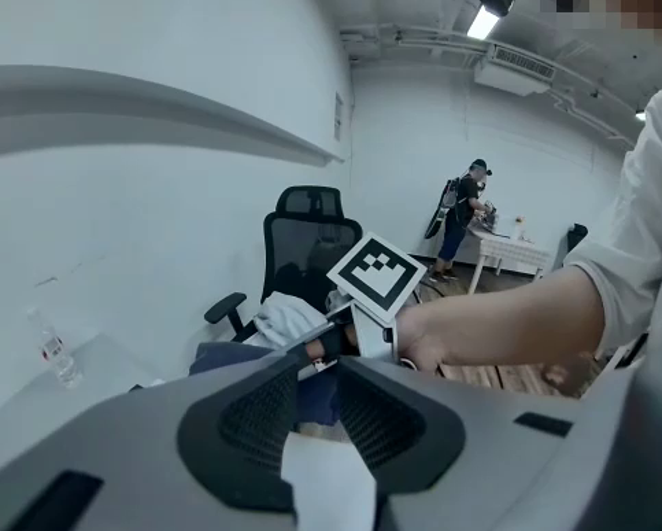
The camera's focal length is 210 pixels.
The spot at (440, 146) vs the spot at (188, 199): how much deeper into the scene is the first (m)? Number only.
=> 1.87
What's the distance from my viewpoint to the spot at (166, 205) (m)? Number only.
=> 0.63
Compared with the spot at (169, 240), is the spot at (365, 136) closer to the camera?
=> no
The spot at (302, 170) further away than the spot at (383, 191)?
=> no
